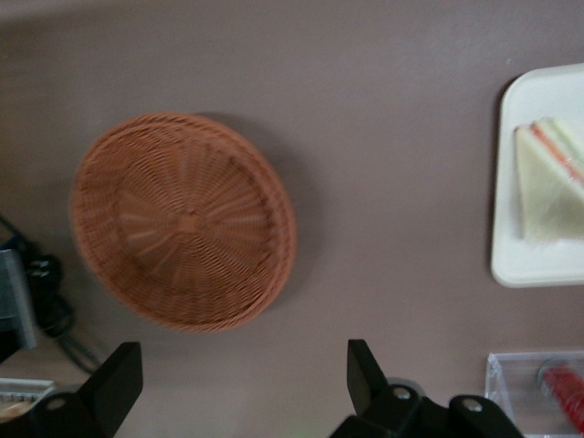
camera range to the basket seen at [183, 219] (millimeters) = 481
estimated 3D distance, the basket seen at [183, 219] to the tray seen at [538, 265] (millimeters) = 476
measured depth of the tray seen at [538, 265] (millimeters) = 462
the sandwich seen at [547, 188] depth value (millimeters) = 429
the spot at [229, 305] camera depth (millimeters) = 498
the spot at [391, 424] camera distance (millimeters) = 88
